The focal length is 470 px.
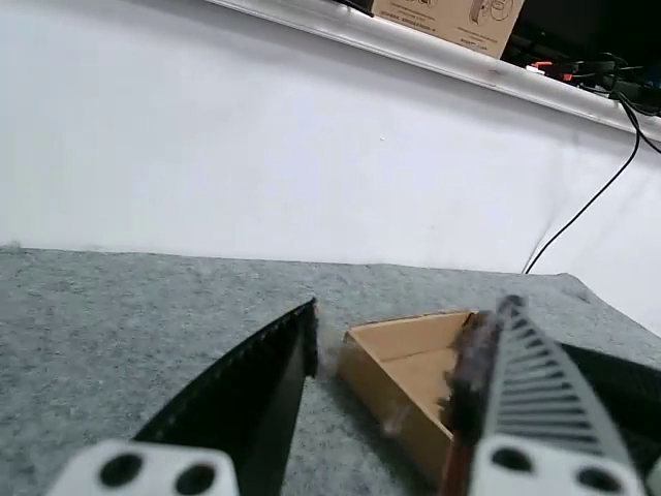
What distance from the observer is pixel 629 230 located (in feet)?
2.55

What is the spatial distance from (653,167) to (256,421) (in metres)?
0.84

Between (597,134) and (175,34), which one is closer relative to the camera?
(175,34)

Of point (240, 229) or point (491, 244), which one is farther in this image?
point (491, 244)

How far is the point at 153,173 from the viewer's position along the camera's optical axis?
0.43 metres

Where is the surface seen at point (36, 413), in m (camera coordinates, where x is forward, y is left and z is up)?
(0.262, 0.165, -0.094)

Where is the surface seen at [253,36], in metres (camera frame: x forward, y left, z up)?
(0.413, 0.068, 0.186)

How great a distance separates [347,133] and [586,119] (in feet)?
1.15

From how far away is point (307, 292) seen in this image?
1.556 feet

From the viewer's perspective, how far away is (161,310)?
0.38 meters

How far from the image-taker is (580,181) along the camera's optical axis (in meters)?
0.68

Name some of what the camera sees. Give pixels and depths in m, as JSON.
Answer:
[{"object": "white wall", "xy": [259, 135], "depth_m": 0.457}, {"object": "box", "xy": [398, 333], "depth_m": 0.389}]

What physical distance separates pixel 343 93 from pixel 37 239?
0.32 m

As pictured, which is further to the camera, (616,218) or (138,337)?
(616,218)

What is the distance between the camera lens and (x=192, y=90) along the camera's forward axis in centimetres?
41.4

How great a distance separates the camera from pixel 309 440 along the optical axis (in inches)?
11.68

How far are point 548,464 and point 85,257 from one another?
0.44 m

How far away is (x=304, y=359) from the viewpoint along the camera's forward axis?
0.384 ft
